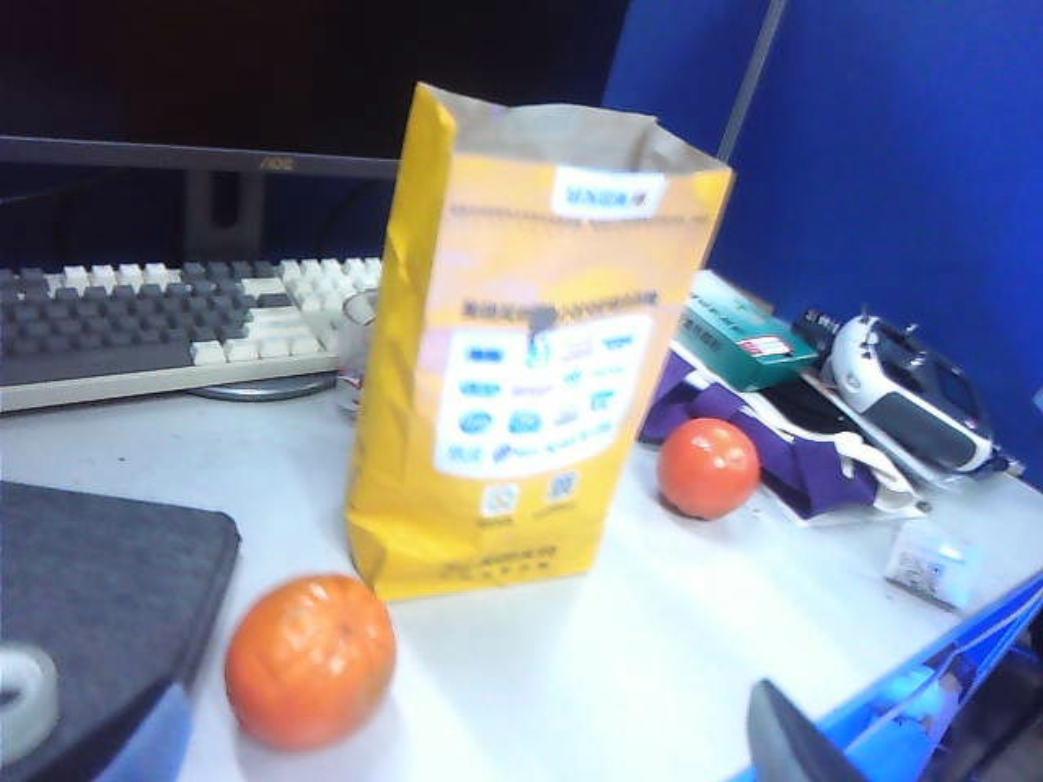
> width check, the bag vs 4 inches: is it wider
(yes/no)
yes
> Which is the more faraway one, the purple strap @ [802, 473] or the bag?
the purple strap
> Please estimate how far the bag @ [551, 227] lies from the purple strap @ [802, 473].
15.3 inches
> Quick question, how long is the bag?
11.3 inches
